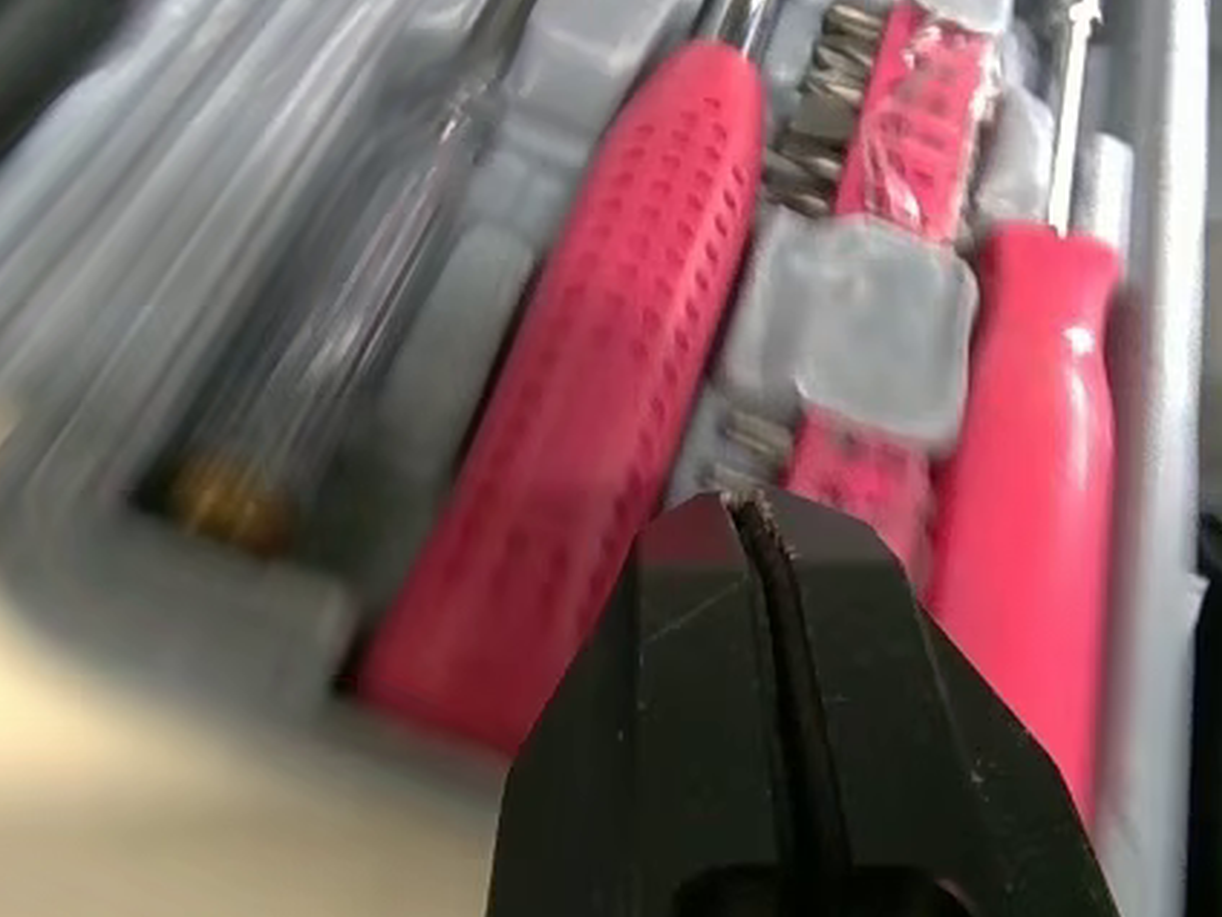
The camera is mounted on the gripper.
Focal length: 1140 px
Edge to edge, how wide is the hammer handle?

2.1cm

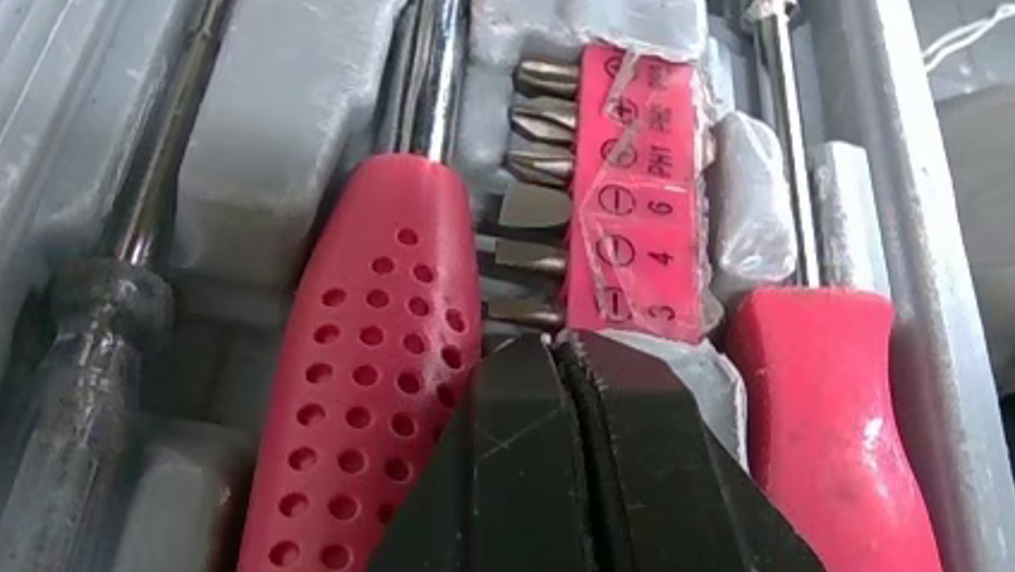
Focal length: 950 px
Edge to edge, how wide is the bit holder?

1.7cm

